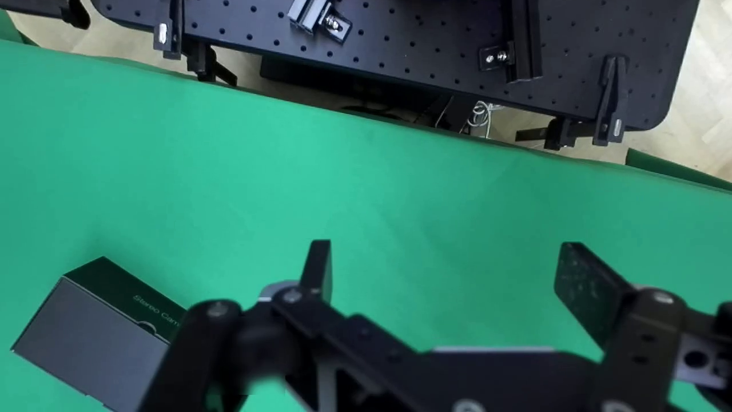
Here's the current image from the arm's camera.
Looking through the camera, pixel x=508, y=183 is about 51.6 centimetres away.
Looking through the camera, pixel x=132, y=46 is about 101.7 centimetres away.
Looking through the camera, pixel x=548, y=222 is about 52.7 centimetres away.
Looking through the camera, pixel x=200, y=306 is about 10.7 centimetres away.
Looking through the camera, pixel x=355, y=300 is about 52.2 centimetres away.
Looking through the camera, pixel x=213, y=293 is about 50.9 centimetres away.
